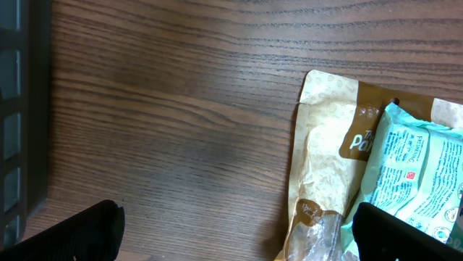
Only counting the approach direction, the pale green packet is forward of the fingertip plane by 7cm.
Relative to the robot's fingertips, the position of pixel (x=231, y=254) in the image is lower.
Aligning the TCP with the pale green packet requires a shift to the right.
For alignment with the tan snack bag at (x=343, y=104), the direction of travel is right.
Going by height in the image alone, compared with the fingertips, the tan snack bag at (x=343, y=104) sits higher.
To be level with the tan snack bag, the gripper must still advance 11cm.
